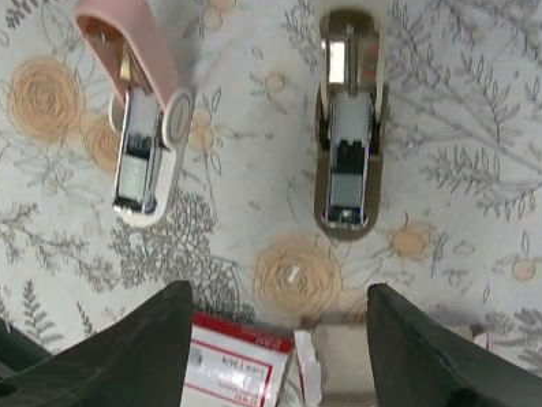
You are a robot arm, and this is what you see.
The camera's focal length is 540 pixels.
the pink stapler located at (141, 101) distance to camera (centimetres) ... 23
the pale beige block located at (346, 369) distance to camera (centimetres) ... 24
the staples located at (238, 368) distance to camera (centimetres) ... 23
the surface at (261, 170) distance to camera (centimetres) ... 24
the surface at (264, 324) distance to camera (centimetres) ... 25
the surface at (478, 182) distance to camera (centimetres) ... 22
